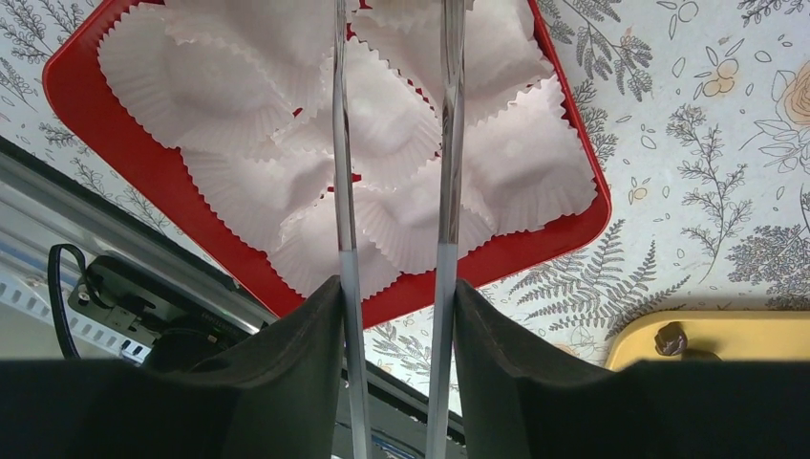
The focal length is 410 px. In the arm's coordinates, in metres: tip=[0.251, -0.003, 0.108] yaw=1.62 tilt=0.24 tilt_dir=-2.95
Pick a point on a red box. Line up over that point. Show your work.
Red box: at (88, 109)
Spot straight below the gripper: (408, 182)
Gap right in the image ~ -0.139 m
Gap up in the image ~ 0.042 m
Image right, in the arm's axes = (cos(yaw), sin(yaw)) = (cos(1.62), sin(1.62)) = (-0.049, 0.999)
Image up, in the arm's axes = (-sin(yaw), cos(yaw)) = (-0.999, -0.049)
Move = gap right * image right + gap up * image up = -0.139 * (-0.049, 0.999) + 0.042 * (-0.999, -0.049) = (-0.035, -0.141) m
Goal = tip + move = (0.251, -0.003) + (-0.035, -0.141) = (0.216, -0.144) m
Length of the move = sqrt((-0.035)**2 + (-0.141)**2) = 0.145 m
Lined up already (within 0.02 m)? 0.145 >= 0.02, so no
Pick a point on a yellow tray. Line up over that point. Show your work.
Yellow tray: at (746, 335)
Spot straight below the gripper: (408, 182)
Gap right in the image ~ 0.247 m
Gap up in the image ~ -0.131 m
Image right, in the arm's axes = (cos(yaw), sin(yaw)) = (cos(1.62), sin(1.62)) = (-0.049, 0.999)
Image up, in the arm's axes = (-sin(yaw), cos(yaw)) = (-0.999, -0.049)
Move = gap right * image right + gap up * image up = 0.247 * (-0.049, 0.999) + (-0.131) * (-0.999, -0.049) = (0.119, 0.253) m
Goal = tip + move = (0.251, -0.003) + (0.119, 0.253) = (0.370, 0.250) m
Length of the move = sqrt(0.119**2 + 0.253**2) = 0.280 m
Lined up already (within 0.02 m)? 0.280 >= 0.02, so no
